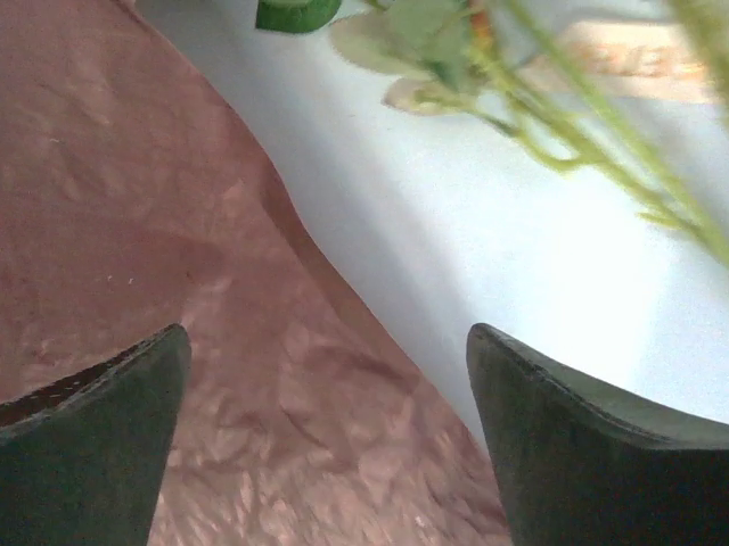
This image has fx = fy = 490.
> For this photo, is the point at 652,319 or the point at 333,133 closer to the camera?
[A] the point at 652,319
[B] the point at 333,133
[B]
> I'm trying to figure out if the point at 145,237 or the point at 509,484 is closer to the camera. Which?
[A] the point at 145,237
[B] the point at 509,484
[B]
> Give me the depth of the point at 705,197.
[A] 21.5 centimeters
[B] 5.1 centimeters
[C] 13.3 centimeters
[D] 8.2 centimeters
[A]
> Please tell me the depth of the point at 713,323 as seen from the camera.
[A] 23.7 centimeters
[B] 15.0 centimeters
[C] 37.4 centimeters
[A]
